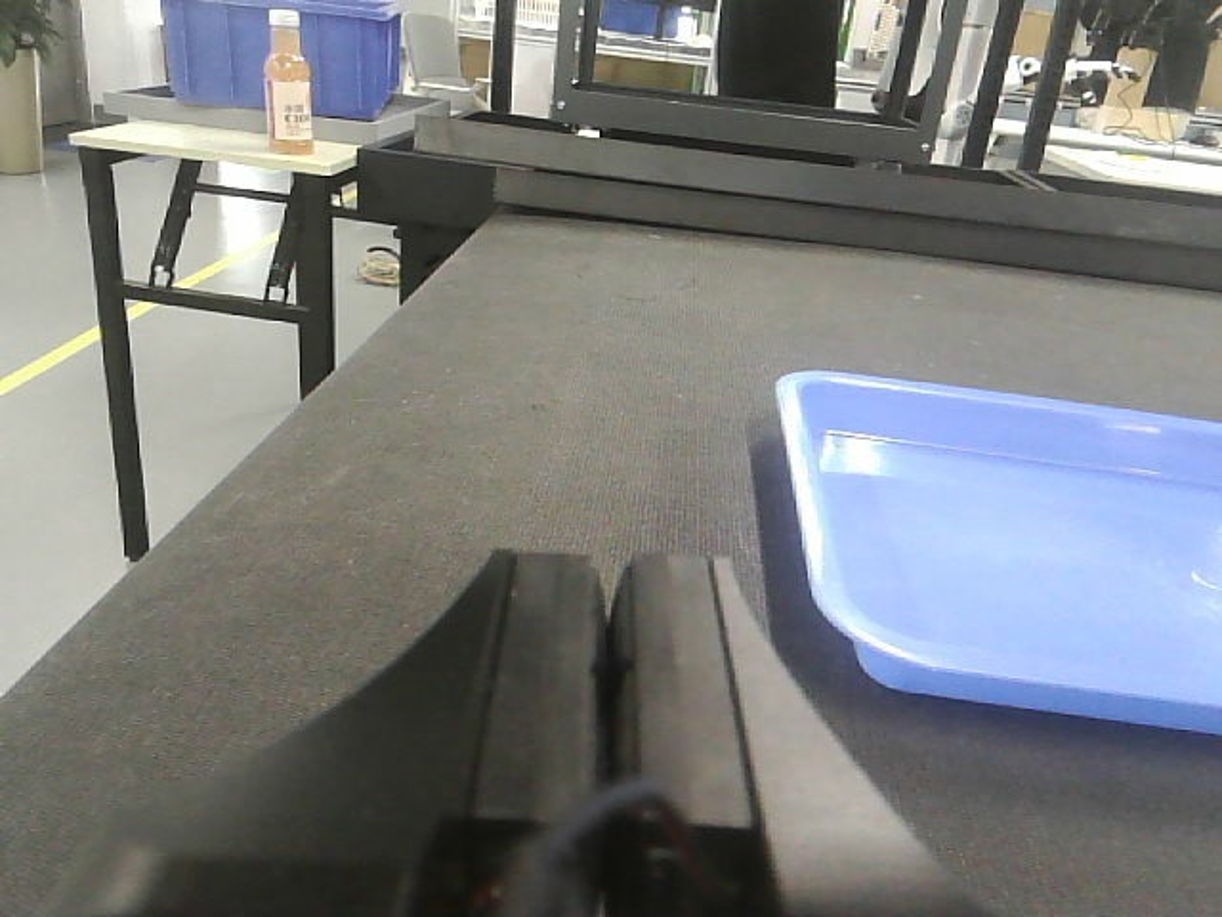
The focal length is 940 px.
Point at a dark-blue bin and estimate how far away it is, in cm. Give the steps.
Pixel: (231, 48)
Opposite edges: (167, 61), (400, 61)
Size in the image = 400 - 167 = 233 px
Actual size: about 34.4 cm
Distance = focal length * actual size / size in the image = 940 * 34.4 / 233 = 138.8 cm
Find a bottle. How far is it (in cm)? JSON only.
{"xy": [289, 83], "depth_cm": 127.6}
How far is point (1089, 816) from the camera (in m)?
0.29
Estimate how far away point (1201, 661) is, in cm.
37.8
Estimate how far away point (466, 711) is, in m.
0.08
